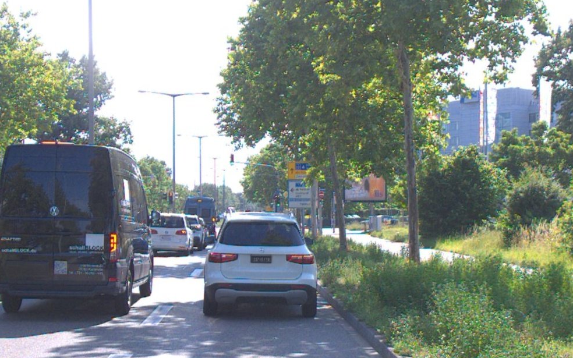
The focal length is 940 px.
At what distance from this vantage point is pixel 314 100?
3254cm

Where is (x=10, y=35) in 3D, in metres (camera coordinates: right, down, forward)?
(-15.10, -7.43, 51.55)

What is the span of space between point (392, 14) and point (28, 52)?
37259 millimetres

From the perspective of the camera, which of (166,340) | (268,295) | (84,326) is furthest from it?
(268,295)

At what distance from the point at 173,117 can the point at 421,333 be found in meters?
60.6

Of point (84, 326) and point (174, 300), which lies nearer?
point (84, 326)

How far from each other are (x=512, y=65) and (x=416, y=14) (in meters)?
5.92

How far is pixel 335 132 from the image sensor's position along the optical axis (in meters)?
34.1

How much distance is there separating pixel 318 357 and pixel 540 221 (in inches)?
1150

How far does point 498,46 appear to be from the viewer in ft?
75.7

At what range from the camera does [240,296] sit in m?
14.2

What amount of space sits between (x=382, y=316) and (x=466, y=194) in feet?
128

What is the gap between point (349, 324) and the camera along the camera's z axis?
14.0m

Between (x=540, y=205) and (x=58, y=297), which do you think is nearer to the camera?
(x=58, y=297)

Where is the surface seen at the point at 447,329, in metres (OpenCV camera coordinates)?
(1.73, 1.54, 10.06)

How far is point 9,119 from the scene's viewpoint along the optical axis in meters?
49.9

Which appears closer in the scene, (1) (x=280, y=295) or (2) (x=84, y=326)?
(2) (x=84, y=326)

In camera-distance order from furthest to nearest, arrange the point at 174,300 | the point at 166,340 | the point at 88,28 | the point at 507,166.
the point at 507,166 > the point at 88,28 > the point at 174,300 > the point at 166,340

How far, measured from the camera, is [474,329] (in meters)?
9.25

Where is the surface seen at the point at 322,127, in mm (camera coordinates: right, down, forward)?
(1401, -1902, 36495)

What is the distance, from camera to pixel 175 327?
1326 cm

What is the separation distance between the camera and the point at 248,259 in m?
14.3

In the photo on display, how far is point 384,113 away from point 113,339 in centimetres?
2363
